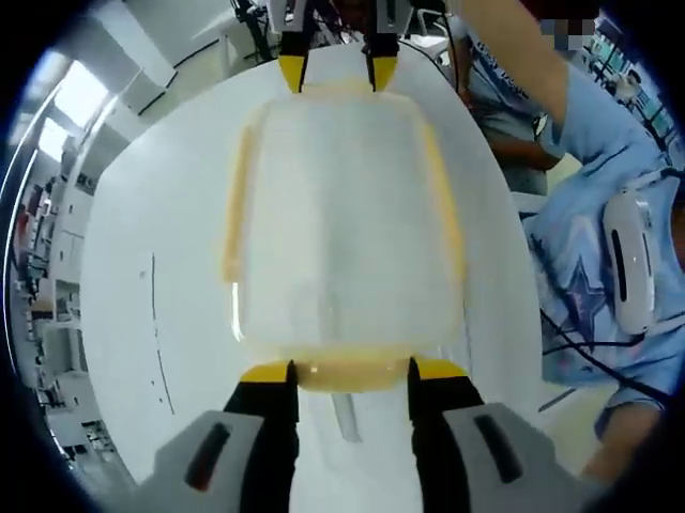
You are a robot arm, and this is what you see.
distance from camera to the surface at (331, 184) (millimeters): 226
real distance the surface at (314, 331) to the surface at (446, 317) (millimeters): 128
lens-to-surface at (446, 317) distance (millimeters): 200
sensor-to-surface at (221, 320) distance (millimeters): 247
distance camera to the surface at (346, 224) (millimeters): 215
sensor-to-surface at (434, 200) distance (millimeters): 227
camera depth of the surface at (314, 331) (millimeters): 202
